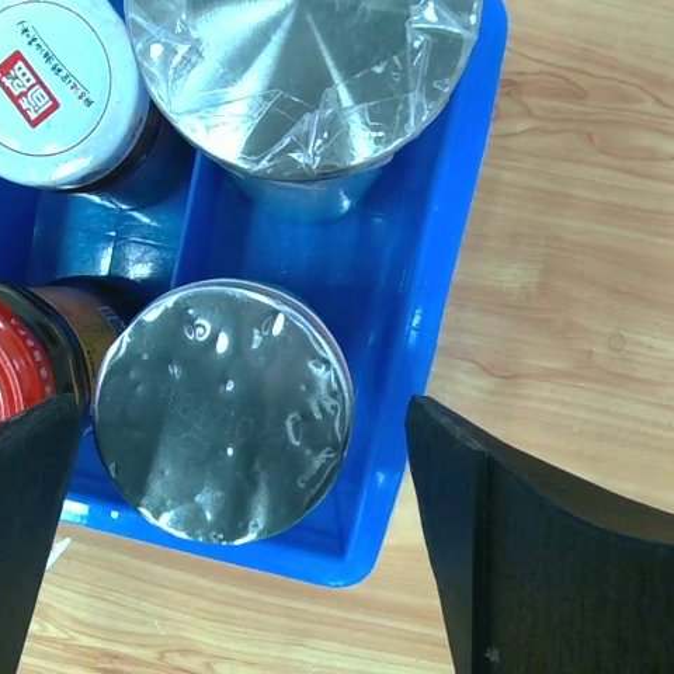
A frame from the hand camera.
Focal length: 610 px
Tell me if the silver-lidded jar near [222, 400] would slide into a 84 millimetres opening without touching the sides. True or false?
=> True
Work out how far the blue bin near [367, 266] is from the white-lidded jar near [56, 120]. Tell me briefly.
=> It's about 147 millimetres.
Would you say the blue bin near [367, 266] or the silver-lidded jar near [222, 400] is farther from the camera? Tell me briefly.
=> The blue bin is the farther one.
